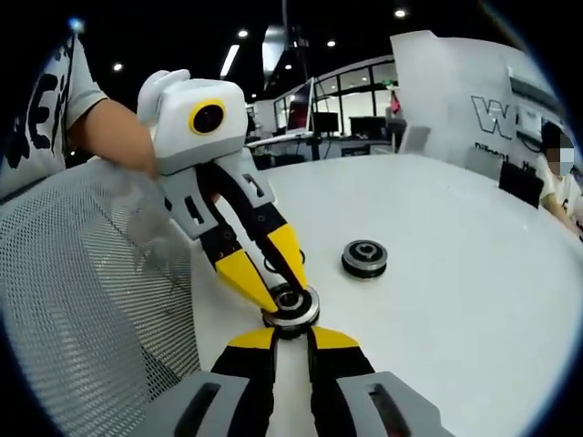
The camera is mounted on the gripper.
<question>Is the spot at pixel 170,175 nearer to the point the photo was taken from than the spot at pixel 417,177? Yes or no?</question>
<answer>Yes</answer>
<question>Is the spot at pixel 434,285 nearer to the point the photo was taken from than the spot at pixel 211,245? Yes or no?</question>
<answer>No</answer>
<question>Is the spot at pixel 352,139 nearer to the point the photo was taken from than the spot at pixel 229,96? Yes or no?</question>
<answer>No</answer>
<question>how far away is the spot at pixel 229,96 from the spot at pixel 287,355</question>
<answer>18.4 cm</answer>
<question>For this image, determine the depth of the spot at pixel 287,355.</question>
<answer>10.9 cm</answer>
